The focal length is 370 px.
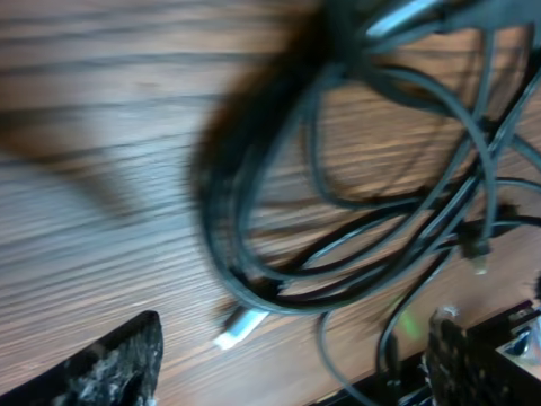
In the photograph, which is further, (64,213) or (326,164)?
(326,164)

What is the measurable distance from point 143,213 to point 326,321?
0.137m

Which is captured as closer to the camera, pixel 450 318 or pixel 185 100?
pixel 185 100

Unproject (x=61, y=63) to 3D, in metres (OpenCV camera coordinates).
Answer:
(-0.039, -0.026, 0.071)

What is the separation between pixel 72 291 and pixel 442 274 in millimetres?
204

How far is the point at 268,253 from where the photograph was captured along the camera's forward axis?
0.138 meters

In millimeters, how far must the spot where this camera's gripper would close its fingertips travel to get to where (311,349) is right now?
148

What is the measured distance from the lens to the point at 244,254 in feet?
0.396

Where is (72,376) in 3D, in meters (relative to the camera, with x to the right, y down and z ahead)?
(-0.033, 0.029, 0.064)

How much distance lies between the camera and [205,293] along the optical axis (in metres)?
0.141

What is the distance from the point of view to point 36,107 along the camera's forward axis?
0.245ft

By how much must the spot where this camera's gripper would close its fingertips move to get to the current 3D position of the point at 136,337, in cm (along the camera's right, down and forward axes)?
(-3.7, -0.3, -1.0)

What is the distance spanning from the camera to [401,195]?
14.4 cm

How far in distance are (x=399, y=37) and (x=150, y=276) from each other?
0.332ft

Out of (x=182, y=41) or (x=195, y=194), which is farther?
(x=195, y=194)

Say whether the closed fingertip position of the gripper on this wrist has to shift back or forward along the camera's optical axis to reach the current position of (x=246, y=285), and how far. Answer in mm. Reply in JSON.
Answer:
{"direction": "forward", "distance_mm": 33}

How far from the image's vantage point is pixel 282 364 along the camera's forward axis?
228 mm

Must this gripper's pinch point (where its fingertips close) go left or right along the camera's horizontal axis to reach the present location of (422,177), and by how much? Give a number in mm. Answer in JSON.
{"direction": "right", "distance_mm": 53}

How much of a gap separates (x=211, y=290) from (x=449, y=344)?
87 mm

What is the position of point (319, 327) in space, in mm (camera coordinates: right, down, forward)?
(28, 71, 207)

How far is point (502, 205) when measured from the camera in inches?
7.36

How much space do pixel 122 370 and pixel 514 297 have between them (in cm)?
39.3

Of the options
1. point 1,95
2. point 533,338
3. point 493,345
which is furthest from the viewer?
point 533,338

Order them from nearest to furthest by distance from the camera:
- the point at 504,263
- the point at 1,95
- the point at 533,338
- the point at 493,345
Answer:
1. the point at 1,95
2. the point at 504,263
3. the point at 493,345
4. the point at 533,338

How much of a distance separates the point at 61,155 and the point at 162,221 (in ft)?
0.107

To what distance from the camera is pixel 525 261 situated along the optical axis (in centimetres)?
28.0

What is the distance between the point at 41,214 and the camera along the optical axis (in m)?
0.092
